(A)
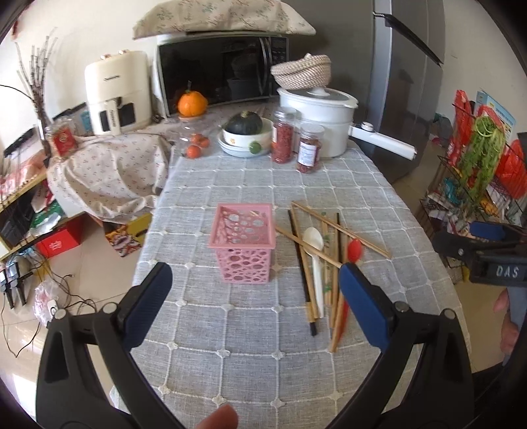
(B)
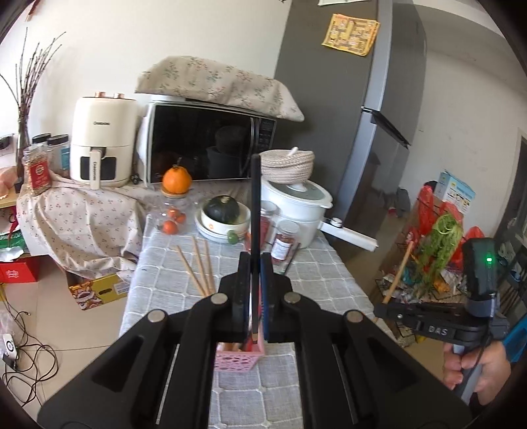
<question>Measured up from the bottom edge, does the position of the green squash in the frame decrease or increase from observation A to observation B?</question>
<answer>Decrease</answer>
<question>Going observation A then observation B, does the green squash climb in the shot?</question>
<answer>No</answer>
